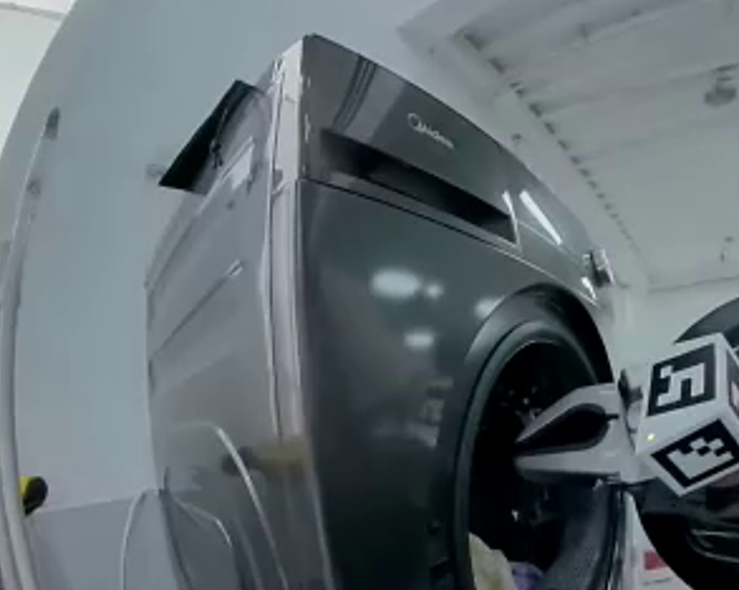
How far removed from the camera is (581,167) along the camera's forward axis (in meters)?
2.864

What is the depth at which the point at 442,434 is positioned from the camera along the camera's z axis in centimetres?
22.8

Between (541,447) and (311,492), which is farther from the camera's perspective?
(541,447)

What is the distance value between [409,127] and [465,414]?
211 mm

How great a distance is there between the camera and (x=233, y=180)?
0.300 m

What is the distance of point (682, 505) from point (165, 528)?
2.208 ft

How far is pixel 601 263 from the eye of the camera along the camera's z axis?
19.74 inches

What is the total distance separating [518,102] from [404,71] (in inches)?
40.11

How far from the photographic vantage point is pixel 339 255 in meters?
0.220

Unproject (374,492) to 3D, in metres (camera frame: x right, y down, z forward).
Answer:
(-0.002, 0.104, 0.189)

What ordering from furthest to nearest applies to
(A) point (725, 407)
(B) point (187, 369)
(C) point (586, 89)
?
(C) point (586, 89) → (B) point (187, 369) → (A) point (725, 407)

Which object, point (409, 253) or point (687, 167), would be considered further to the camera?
point (687, 167)

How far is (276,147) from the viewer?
0.809ft

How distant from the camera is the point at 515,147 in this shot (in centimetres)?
231.4

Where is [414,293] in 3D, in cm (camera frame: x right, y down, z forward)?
(2.8, -0.1, 24.3)

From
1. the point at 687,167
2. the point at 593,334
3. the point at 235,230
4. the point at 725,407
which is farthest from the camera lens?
the point at 687,167

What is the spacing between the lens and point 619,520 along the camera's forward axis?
0.421 m

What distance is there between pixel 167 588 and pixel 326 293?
0.569 meters

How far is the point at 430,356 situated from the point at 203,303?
0.196 meters

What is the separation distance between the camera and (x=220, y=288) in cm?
29.0

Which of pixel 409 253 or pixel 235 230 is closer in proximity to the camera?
pixel 409 253

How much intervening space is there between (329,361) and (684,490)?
0.817 ft

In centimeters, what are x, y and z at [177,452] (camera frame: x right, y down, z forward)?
(-21.4, 15.4, 39.1)
